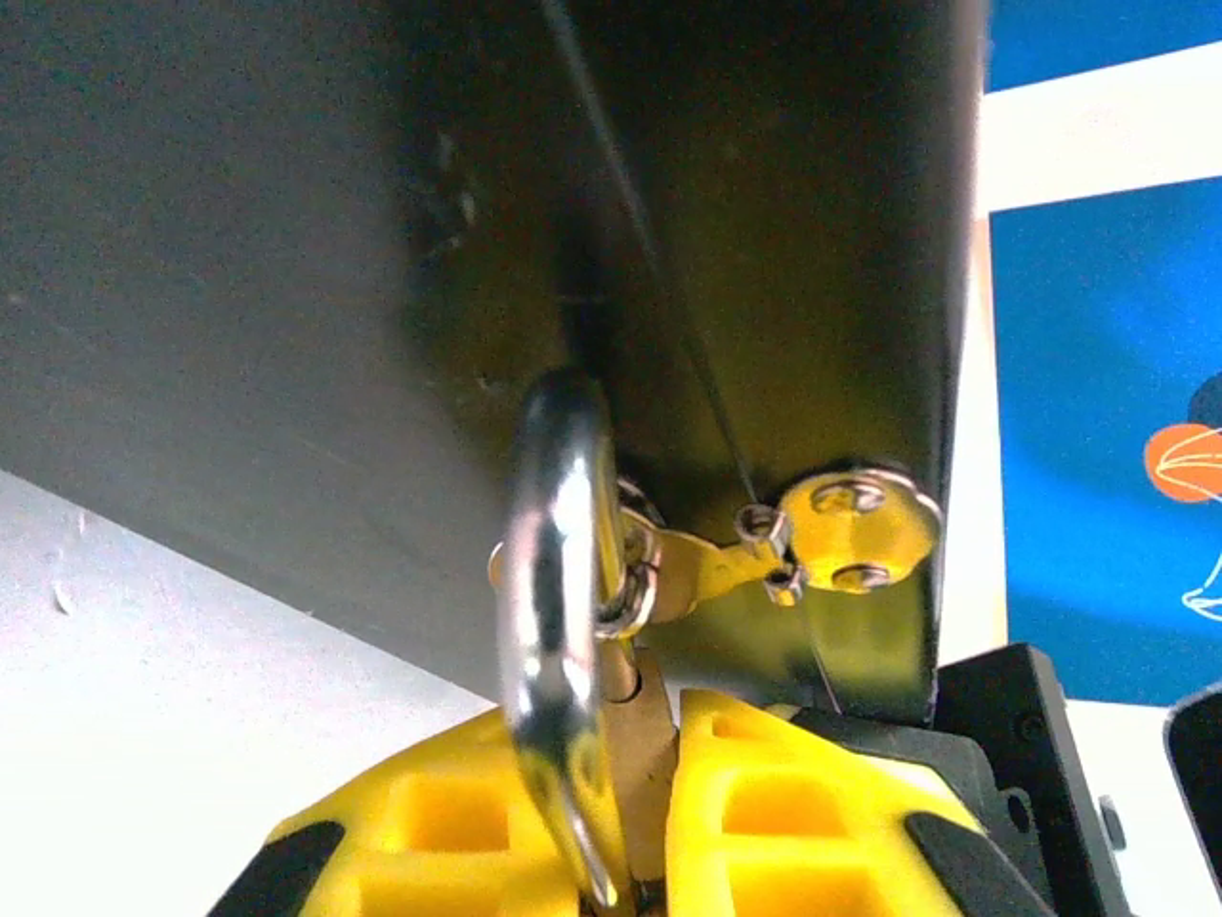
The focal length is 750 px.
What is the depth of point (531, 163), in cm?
4.2
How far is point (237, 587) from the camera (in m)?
0.127
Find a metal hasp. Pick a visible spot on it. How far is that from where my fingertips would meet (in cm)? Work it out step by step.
Where the fingertips would meet: at (624, 736), depth ≈ 9.4 cm
Metal hasp: at (566, 405), depth ≈ 5.5 cm
Ahead = object depth - fingertip depth = 5.5 - 9.4 = -3.9 cm
Right of the fingertips ≈ -0.5 cm
Down from the fingertips ≈ -3.9 cm
Distance = √(ahead² + right² + down²) = √((-3.9)² + (-0.5)² + (-3.9)²) = 5.5 cm
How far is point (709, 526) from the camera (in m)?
0.078
